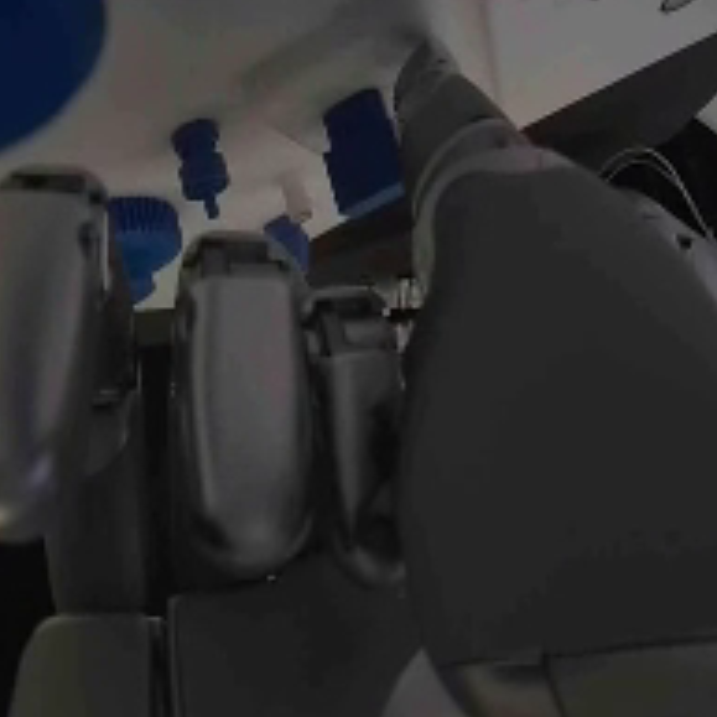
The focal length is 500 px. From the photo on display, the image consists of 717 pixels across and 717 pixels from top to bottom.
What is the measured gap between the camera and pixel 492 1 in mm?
113

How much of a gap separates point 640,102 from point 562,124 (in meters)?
0.089

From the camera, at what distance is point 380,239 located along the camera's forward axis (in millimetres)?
415

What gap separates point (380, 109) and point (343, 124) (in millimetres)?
11

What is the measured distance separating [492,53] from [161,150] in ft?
0.350

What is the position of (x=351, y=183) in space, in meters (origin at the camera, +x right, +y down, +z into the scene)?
(-0.002, -0.039, 0.137)

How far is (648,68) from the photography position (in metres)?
0.244

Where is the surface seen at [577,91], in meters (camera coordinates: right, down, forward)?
(0.113, -0.109, 0.224)

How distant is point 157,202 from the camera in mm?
165

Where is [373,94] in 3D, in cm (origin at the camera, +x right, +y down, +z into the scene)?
(0.4, -6.0, 13.4)

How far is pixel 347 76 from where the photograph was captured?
0.124m

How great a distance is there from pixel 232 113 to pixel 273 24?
1.36 inches

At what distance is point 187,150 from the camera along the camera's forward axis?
0.131 m

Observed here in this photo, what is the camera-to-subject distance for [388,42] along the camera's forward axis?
0.390 feet

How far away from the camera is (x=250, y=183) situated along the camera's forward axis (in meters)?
0.186

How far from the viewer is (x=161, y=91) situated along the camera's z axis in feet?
0.361
